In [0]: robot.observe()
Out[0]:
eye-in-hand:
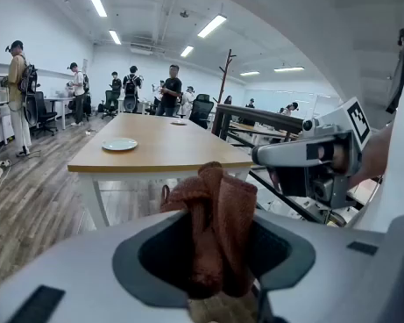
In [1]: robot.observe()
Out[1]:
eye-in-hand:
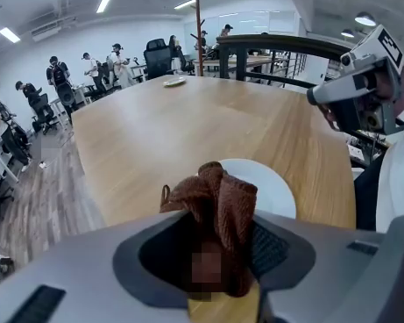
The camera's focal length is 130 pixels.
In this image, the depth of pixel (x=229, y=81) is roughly 0.66 meters.
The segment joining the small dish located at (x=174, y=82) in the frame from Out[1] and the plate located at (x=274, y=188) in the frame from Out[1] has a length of 0.77 meters.
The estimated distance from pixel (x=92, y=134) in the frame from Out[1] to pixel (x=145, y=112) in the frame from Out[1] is 0.20 meters.
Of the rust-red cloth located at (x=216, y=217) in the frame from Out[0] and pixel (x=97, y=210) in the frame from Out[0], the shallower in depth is the rust-red cloth located at (x=216, y=217) in the frame from Out[0].
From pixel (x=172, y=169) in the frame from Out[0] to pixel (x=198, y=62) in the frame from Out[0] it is 6.33 meters.
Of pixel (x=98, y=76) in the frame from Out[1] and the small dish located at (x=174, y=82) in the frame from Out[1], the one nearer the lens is the small dish located at (x=174, y=82) in the frame from Out[1].
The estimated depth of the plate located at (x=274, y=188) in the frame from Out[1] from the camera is 0.18 meters.
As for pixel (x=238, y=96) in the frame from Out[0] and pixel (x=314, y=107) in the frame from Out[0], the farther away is pixel (x=238, y=96) in the frame from Out[0].
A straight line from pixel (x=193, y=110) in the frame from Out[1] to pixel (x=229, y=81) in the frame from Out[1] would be 0.43 meters long.
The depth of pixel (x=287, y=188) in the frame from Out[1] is 0.18 meters.
